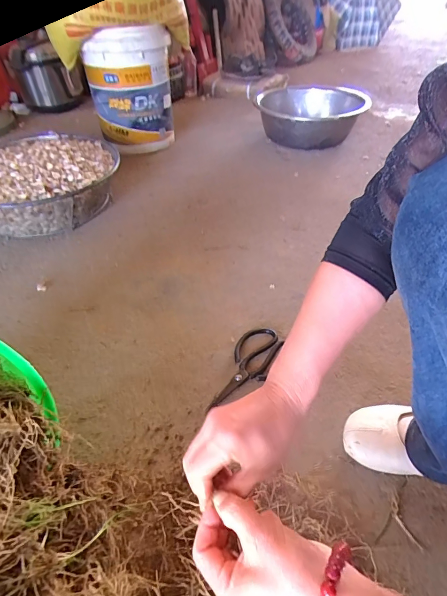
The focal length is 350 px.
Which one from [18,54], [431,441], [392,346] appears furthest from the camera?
[18,54]

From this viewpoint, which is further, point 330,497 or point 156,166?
point 156,166

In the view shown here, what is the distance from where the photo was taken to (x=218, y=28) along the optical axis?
5.741 feet

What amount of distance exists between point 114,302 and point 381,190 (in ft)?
1.877

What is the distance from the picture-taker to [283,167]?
3.996 ft

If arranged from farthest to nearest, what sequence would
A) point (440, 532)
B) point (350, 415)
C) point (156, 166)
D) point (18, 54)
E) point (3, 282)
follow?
1. point (18, 54)
2. point (156, 166)
3. point (3, 282)
4. point (350, 415)
5. point (440, 532)

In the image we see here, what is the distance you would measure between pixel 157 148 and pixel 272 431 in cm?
131.5

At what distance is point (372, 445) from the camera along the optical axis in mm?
454

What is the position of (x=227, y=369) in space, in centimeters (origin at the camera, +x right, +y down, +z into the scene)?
(0.8, 12.0, 58.9)

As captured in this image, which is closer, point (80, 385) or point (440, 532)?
point (440, 532)

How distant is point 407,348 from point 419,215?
0.480 m

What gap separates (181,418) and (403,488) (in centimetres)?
31.2

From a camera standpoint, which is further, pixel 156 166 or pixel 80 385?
pixel 156 166

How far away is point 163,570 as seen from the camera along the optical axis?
0.393 m

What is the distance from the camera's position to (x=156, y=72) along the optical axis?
4.008 ft

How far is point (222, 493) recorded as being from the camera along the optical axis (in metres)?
0.284

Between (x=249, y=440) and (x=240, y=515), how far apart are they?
2.13 inches

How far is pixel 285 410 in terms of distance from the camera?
0.311 metres

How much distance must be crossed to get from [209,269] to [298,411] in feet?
1.725

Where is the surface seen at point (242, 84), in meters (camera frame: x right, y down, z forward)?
(0.100, -1.092, 1.780)

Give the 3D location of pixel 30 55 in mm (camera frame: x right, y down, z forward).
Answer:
(-844, -1062, 1523)

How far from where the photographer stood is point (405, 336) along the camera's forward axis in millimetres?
644

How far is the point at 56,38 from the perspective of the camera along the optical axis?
109.4cm
